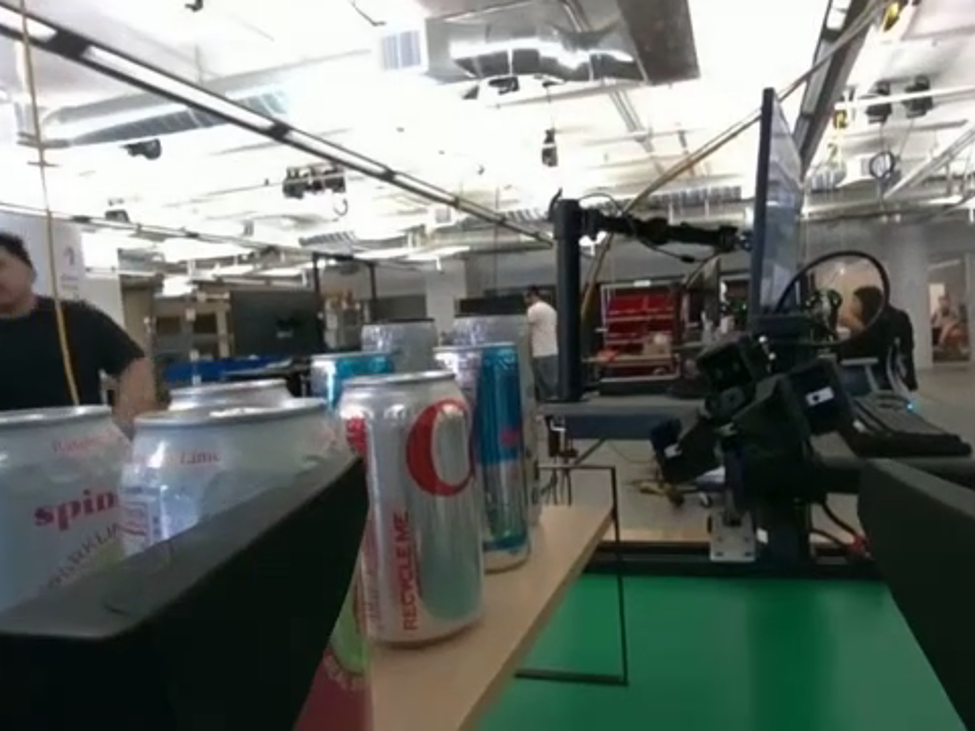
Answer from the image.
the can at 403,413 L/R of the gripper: Left
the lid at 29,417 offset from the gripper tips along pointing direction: 9.6 cm
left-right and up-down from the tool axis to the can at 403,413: 7.9 cm to the left; 6.3 cm down
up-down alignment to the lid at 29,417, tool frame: 3.0 cm down
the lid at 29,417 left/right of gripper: Left
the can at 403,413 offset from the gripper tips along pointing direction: 17.5 cm
